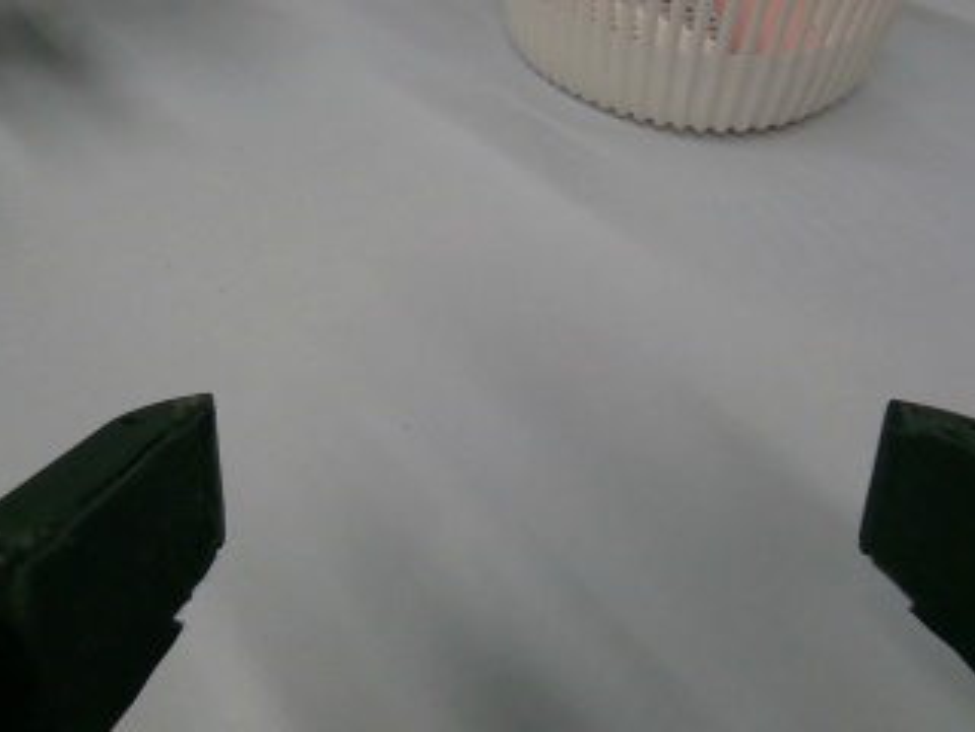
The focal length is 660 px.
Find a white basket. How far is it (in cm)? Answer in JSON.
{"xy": [763, 59], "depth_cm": 20.8}
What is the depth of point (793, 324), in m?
0.18
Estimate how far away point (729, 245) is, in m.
0.20
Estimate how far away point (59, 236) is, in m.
0.23
